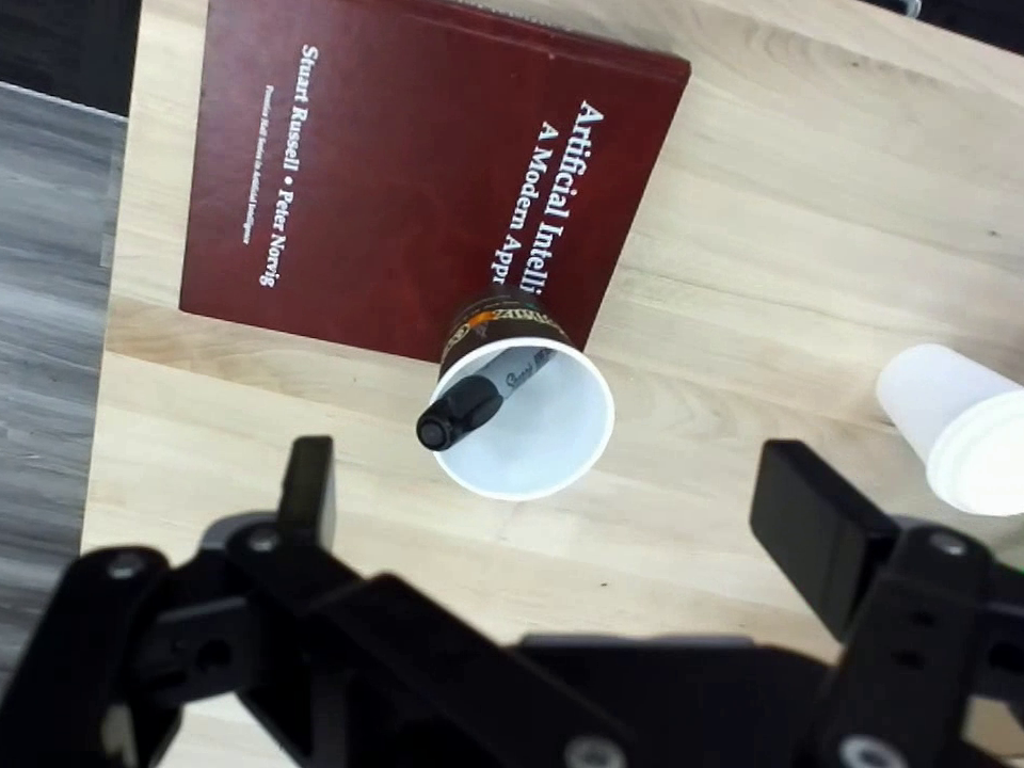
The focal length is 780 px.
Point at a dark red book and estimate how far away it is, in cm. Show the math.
Location: (431, 134)
Edge pixels: (197, 132), (631, 220)
Span in pixels = sqrt((631 - 197)**2 + (220 - 132)**2) = 443 px
True span ~ 23.9 cm
Depth = focal length * true span / span in pixels = 780 * 23.9 / 443 = 42.1 cm
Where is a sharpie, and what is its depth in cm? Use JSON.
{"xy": [474, 398], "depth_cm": 36.0}
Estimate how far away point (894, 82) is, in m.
0.43
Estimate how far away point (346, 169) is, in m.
0.42
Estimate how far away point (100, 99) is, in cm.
125.2
